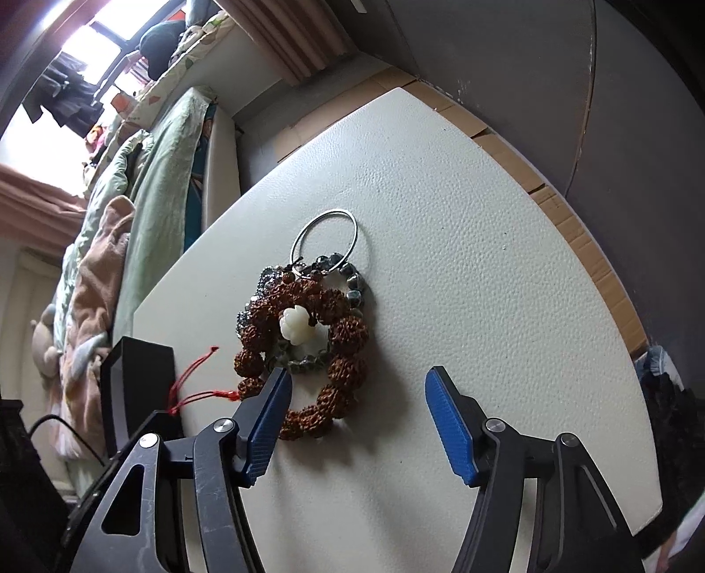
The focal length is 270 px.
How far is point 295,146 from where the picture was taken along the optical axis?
3.134ft

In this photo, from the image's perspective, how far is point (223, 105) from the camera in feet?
3.650

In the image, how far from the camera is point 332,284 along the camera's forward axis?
0.159 meters

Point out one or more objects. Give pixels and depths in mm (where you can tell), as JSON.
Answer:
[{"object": "white bead", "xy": [294, 324], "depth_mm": 128}, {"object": "brown bracelet", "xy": [344, 334]}, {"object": "dark bead chain", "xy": [352, 282]}, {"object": "silver ring", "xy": [324, 240]}]

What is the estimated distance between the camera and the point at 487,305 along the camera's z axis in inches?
4.56

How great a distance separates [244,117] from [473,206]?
1.701 m

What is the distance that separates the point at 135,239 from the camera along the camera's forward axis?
0.401 m

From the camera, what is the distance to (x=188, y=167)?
0.603 m

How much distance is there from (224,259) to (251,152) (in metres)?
1.189

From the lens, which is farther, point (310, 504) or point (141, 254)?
point (141, 254)

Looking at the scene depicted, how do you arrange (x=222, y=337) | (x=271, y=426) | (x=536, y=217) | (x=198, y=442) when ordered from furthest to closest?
(x=222, y=337)
(x=536, y=217)
(x=271, y=426)
(x=198, y=442)

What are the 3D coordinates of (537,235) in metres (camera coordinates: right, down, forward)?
(0.089, -0.034, 0.110)

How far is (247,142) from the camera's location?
1157 millimetres

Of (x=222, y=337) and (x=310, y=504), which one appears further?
(x=222, y=337)

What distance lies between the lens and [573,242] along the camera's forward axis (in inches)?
17.73

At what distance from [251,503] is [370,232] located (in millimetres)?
201

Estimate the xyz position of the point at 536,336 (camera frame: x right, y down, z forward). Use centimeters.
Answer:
(8.0, 1.5, 10.1)

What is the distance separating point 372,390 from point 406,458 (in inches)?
1.53
